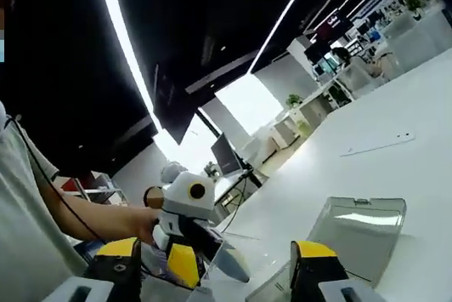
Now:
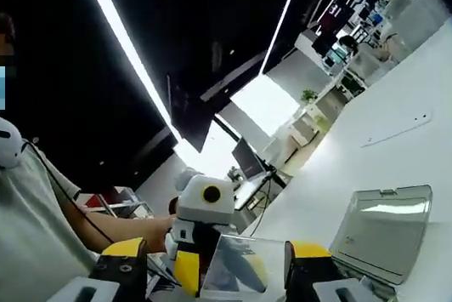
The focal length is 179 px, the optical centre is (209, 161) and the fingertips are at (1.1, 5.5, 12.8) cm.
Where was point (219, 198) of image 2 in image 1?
[203, 195]
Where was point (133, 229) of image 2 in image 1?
[107, 215]
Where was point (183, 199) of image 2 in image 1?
[170, 193]
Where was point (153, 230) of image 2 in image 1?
[129, 218]
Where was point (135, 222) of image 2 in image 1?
[109, 208]
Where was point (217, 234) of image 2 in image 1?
[200, 228]
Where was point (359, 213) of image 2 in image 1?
[332, 220]
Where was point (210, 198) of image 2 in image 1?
[195, 195]
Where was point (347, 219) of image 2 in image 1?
[319, 224]
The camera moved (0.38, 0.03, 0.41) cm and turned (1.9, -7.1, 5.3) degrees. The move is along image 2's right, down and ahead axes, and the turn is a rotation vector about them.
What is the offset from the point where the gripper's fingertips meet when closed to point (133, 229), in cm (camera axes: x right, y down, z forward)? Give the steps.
In image 1: (107, 215)
Lens distortion: too large to triangulate
Estimated depth: about 31.7 cm
Right of the camera: about -15.1 cm
Down from the camera: about 13.4 cm
From the fingertips = (right, down, depth) - fingertips = (-15.1, 13.4, 31.7) - (1.1, 5.5, 12.8) = (-16.2, 7.9, 18.9) cm
Between the fingers? no
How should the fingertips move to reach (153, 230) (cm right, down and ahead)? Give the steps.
In image 1: (129, 218)
Lens distortion: too large to triangulate
Estimated depth: about 31.0 cm
Right of the camera: about -10.6 cm
Down from the camera: about 12.9 cm
From the fingertips = (right, down, depth) - fingertips = (-10.6, 12.9, 31.0) - (1.1, 5.5, 12.8) = (-11.7, 7.4, 18.2) cm
Between the fingers? no
